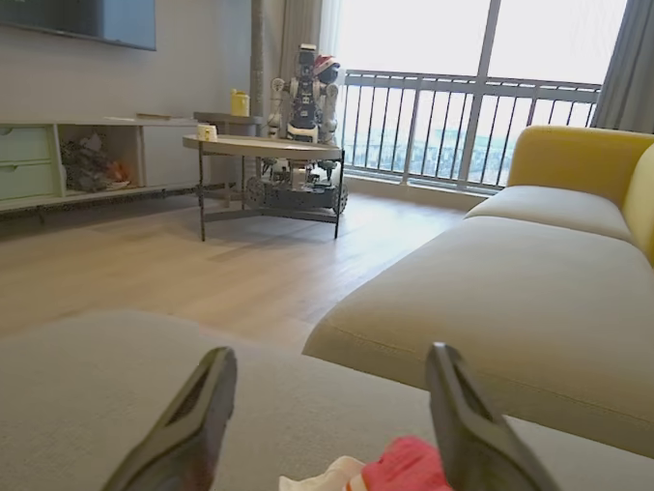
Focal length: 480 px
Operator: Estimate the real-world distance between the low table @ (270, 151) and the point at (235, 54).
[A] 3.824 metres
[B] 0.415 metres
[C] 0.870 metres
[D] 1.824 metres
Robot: D
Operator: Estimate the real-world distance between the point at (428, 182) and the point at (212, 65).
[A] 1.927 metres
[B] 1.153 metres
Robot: A
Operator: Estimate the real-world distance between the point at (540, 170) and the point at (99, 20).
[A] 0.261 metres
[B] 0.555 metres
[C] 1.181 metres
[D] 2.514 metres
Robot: D
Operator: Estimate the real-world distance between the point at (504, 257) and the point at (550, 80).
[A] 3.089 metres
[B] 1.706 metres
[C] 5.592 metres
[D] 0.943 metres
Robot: A
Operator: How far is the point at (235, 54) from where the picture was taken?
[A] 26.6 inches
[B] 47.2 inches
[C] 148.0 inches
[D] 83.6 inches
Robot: C
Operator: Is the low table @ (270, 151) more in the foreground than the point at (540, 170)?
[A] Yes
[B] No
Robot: A
